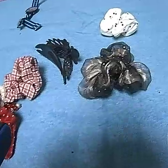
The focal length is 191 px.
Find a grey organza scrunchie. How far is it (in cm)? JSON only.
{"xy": [113, 72], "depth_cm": 26.1}
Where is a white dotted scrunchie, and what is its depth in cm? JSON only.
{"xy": [118, 22], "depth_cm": 38.2}
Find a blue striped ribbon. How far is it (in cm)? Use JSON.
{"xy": [31, 9], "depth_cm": 54.9}
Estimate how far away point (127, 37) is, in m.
0.39
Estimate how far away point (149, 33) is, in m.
0.40
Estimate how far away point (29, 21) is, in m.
0.48
